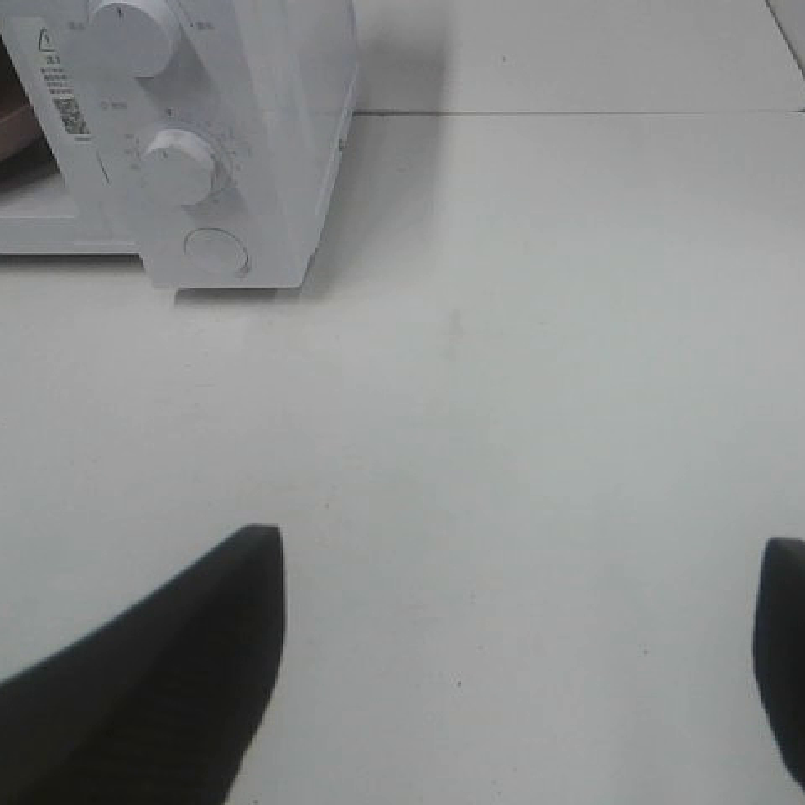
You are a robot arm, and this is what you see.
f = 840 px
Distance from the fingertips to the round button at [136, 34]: 13.8 in.
